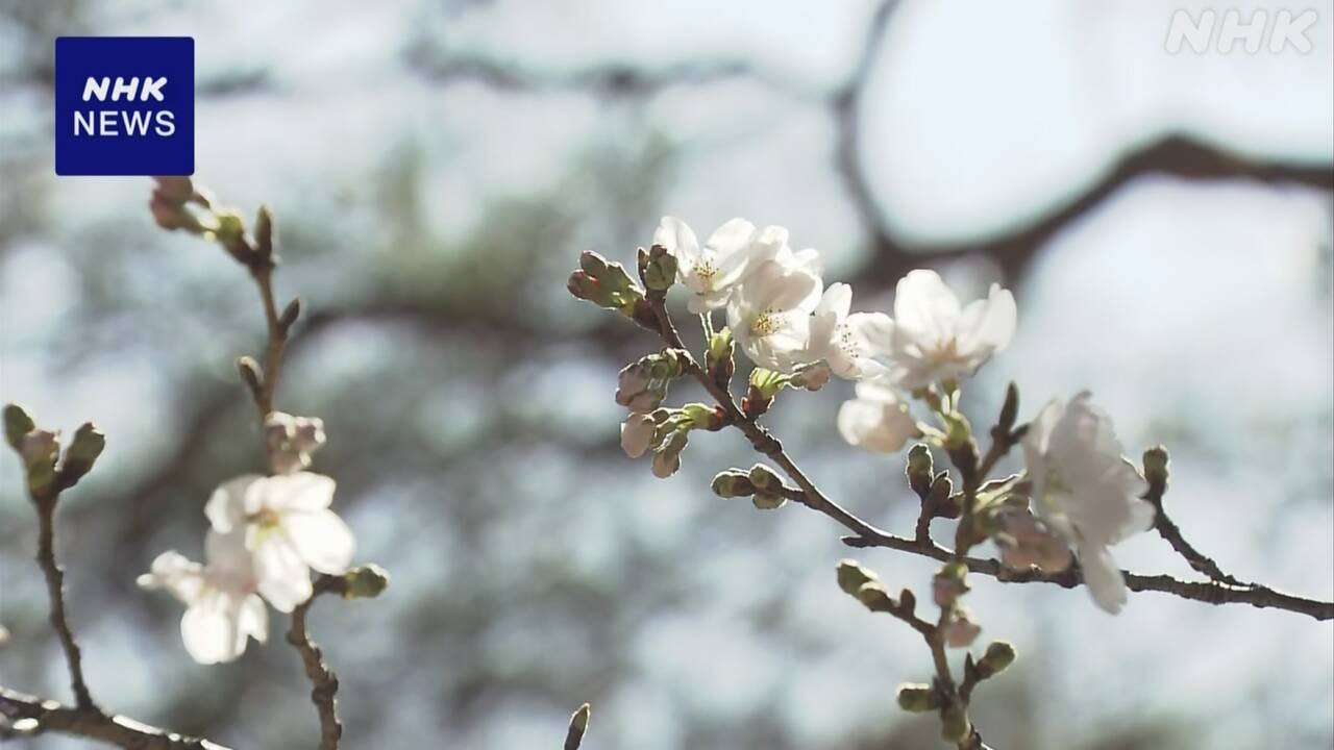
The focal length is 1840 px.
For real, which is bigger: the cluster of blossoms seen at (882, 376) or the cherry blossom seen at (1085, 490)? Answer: cluster of blossoms
